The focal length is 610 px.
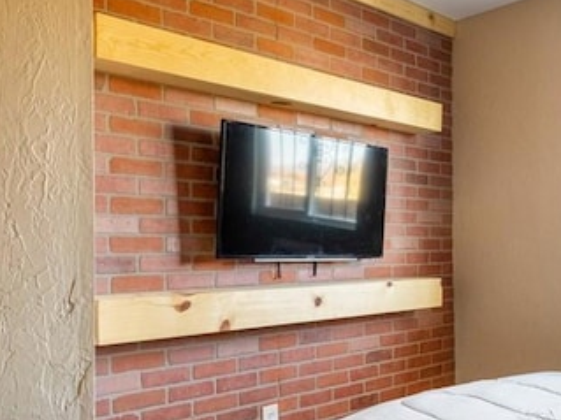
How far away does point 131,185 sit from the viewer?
7.29 feet

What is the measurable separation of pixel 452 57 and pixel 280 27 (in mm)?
1237

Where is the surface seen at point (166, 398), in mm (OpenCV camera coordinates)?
(-419, 701, 2264)

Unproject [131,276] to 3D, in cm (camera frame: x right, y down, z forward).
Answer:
(-52, 24, 220)

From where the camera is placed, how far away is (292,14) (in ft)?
9.05

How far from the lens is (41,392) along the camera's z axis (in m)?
1.27

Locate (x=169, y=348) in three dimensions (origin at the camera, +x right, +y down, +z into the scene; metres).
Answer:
(-0.41, 0.52, 2.28)

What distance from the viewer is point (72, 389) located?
1.32 m

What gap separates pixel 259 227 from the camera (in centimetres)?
243

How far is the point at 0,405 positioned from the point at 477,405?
1.25 metres

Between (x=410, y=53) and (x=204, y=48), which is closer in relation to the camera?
(x=204, y=48)

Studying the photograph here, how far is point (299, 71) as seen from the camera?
2.59 meters

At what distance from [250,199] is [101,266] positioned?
610 millimetres

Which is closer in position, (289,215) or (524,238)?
(289,215)

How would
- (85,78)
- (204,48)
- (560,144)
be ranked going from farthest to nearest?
(560,144), (204,48), (85,78)

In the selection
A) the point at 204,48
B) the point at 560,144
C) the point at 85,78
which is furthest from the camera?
the point at 560,144

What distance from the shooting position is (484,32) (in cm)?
330

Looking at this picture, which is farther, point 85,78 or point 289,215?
point 289,215

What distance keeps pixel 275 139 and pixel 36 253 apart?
1.34m

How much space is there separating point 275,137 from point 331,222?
0.47 m

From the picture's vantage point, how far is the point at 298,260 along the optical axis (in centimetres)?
261

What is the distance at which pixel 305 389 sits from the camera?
2.70 m

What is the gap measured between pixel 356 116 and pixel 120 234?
1.24 meters
